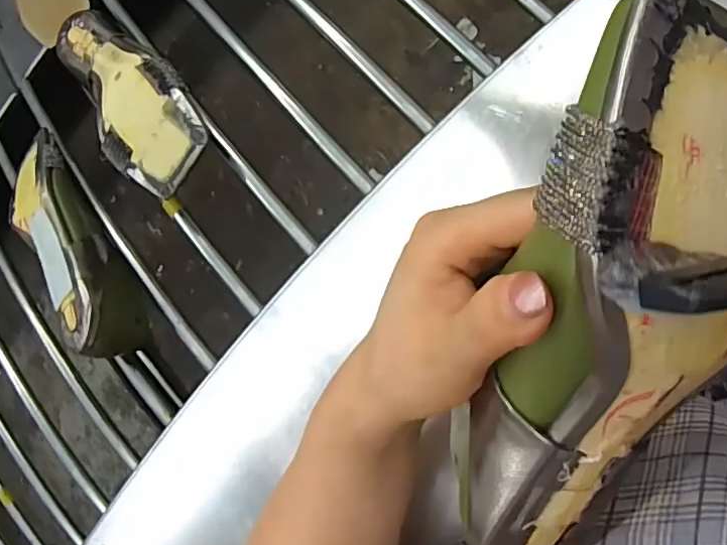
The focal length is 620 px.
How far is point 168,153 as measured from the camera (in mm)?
462

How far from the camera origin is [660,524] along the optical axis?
234 mm

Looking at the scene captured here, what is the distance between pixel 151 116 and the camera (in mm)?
458

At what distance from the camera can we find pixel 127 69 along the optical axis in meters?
0.458

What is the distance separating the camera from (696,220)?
0.486 ft

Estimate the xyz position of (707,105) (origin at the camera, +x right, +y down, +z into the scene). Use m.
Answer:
(0.090, -0.046, 0.143)

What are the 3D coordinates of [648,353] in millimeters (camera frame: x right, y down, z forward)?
(80, 24, 162)

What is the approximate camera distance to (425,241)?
226 millimetres

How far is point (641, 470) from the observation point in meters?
0.268

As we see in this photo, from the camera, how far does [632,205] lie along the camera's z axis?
0.473 ft

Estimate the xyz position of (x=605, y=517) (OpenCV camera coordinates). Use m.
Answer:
(0.106, 0.115, 0.255)

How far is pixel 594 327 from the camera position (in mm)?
162
